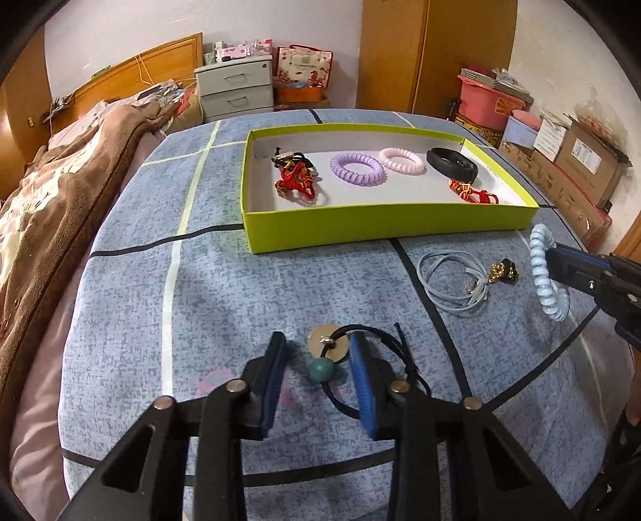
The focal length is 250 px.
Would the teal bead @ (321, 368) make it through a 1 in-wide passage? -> Yes.
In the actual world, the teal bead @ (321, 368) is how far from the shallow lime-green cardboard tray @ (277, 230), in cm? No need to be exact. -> About 8 cm.
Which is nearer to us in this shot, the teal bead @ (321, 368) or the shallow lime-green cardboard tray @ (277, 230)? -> The teal bead.
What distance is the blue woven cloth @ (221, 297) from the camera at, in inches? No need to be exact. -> About 5 in.
